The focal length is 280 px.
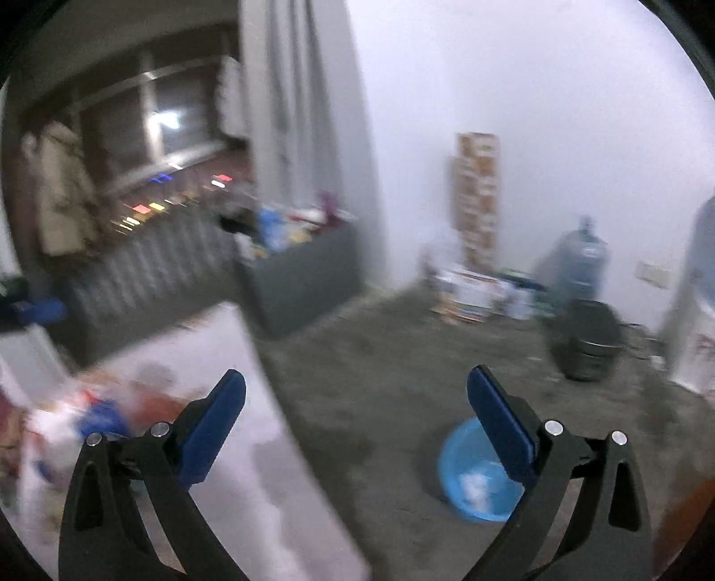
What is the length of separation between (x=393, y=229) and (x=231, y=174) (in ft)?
5.404

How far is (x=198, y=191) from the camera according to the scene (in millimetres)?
1995

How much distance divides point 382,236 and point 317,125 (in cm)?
73.1

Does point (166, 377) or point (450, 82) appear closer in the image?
point (166, 377)

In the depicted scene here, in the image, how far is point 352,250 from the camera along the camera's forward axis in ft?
4.475

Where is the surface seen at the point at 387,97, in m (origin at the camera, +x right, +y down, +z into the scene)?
(0.156, -0.939, 1.055)

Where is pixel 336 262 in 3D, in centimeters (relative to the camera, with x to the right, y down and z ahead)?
(-8.7, -16.1, 131.7)

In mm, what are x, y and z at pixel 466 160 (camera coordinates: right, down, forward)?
(551, -664, 1155)

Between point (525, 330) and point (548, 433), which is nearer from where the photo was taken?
point (548, 433)

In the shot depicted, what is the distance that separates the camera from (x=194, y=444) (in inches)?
2.68

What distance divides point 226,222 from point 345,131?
107.0cm

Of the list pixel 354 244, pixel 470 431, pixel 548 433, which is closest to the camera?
pixel 548 433

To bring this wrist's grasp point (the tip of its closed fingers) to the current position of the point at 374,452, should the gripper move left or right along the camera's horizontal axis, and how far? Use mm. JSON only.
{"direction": "right", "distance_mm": 58}

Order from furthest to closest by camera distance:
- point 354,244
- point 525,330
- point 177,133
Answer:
1. point 177,133
2. point 354,244
3. point 525,330

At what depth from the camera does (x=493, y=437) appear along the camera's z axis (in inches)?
3.22

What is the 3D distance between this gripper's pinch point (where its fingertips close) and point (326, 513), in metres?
0.199

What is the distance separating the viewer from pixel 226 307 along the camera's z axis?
22.48 inches

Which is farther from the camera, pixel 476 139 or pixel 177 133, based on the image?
pixel 177 133

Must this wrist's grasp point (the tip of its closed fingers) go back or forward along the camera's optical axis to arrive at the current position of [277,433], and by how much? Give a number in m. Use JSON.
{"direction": "forward", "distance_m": 0.172}

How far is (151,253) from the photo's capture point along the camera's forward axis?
191.8 cm

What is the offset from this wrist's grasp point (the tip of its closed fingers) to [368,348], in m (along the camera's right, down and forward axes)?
(0.056, 0.187, 1.012)

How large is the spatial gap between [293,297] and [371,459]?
767mm

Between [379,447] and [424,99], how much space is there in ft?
5.201

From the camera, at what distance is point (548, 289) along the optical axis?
1167 millimetres

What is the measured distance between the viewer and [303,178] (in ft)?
4.582

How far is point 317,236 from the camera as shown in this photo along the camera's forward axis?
3.944ft

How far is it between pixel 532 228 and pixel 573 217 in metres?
0.250
